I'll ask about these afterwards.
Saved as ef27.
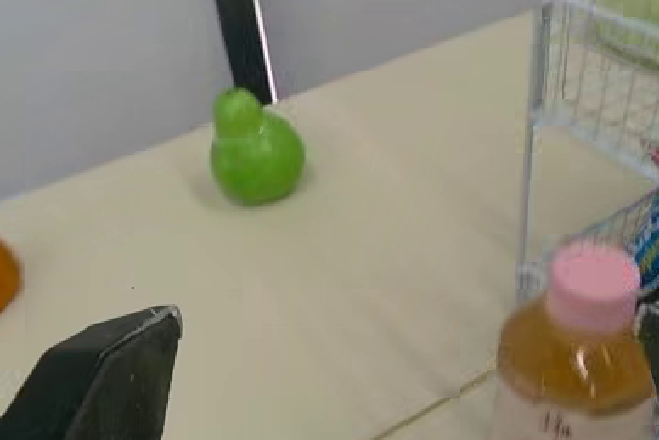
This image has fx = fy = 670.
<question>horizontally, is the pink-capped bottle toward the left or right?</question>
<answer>right</answer>
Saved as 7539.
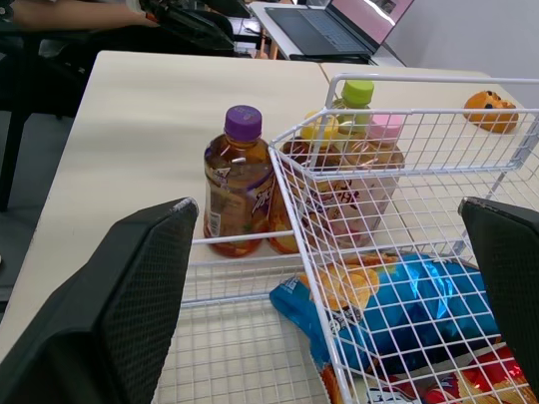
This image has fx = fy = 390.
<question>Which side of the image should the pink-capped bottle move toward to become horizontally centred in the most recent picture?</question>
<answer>left</answer>
